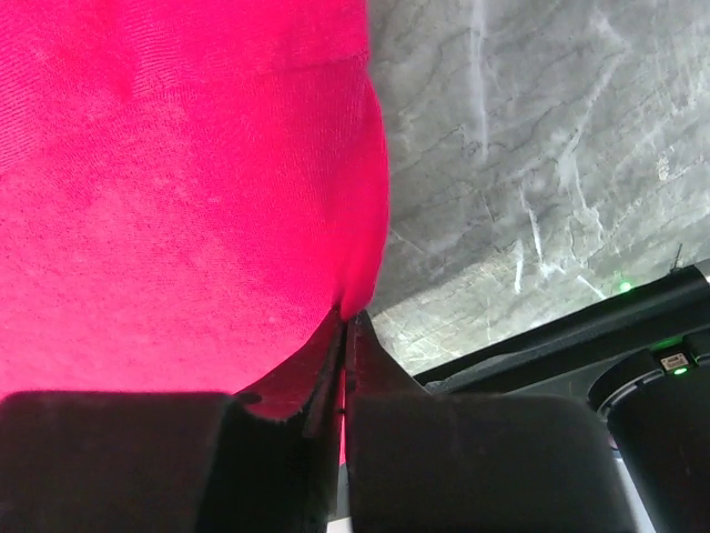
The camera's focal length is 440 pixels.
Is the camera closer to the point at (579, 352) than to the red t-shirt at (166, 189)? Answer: no
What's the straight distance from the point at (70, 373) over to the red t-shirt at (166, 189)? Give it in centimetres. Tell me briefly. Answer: Straight-line distance, the point at (70, 373) to the red t-shirt at (166, 189): 10.1 centimetres.
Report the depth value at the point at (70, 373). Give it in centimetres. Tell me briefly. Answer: The point at (70, 373) has a depth from the camera of 16.5 centimetres.
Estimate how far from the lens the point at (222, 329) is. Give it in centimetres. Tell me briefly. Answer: The estimated depth of the point at (222, 329) from the camera is 15.3 centimetres.
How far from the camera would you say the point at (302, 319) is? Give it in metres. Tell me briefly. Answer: Looking through the camera, the point at (302, 319) is about 0.150 metres away.
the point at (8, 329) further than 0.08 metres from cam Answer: yes
